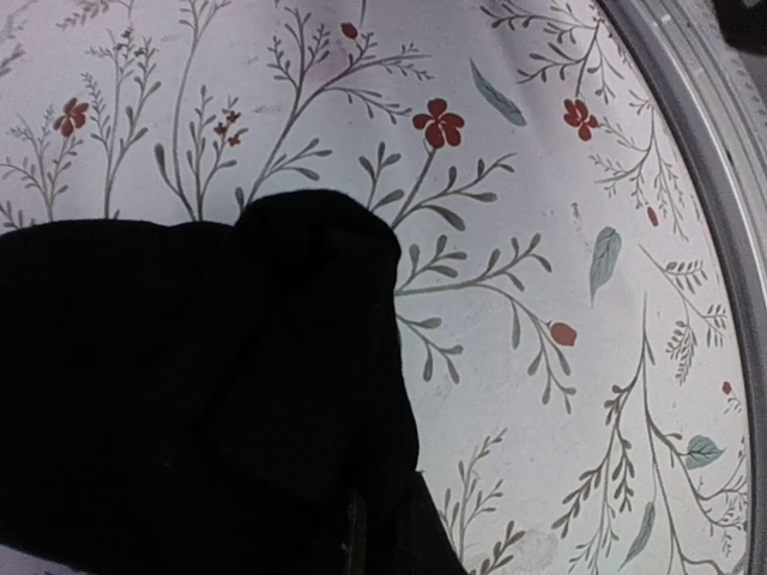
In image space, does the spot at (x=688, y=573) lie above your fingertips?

No.

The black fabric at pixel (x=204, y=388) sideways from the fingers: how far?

Measured left/right from the fingertips, the black fabric at pixel (x=204, y=388) sits 3.5cm left.

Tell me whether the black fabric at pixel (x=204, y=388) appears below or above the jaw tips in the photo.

The black fabric at pixel (x=204, y=388) appears above the jaw tips in the photo.

